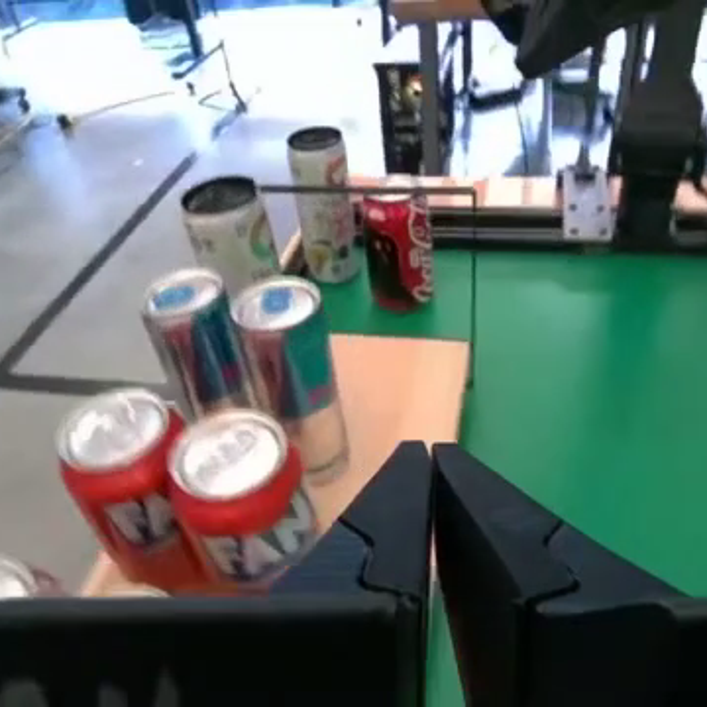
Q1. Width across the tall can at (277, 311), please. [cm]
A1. about 4.8 cm

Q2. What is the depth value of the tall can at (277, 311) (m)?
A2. about 0.362 m

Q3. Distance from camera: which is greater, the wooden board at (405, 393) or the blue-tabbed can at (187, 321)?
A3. the wooden board

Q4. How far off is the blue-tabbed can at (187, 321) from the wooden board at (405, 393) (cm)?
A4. about 18.8 cm

